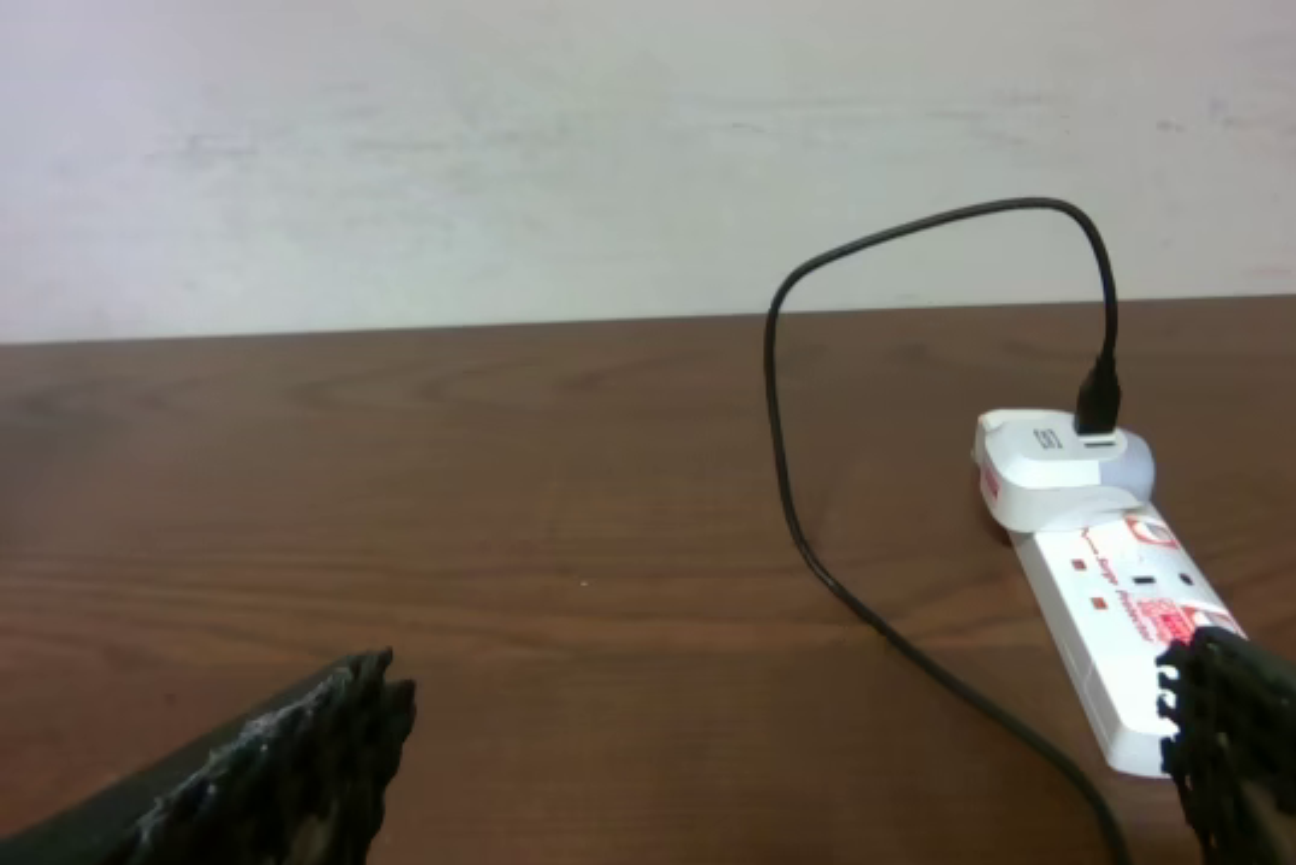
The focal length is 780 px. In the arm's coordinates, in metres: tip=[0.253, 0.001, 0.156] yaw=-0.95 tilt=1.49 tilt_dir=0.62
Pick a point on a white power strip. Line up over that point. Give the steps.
White power strip: pixel (1121, 589)
Going straight down, the gripper lands: below the picture
Offset right in the picture ~ 0.129 m
Offset up in the picture ~ 0.166 m
Picture right, in the arm's axes = (cos(yaw), sin(yaw)) = (cos(-0.95), sin(-0.95)) = (0.582, -0.813)
Picture up, in the arm's axes = (-sin(yaw), cos(yaw)) = (0.813, 0.582)
Move = offset right * picture right + offset up * picture up = 0.129 * (0.582, -0.813) + 0.166 * (0.813, 0.582) = (0.210, -0.008) m
Goal = tip + move = (0.253, 0.001) + (0.210, -0.008) = (0.463, -0.007) m
Length of the move = sqrt(0.210**2 + (-0.008)**2) = 0.210 m
Lined up before moving (within 0.02 m)? 0.210 >= 0.02, so no
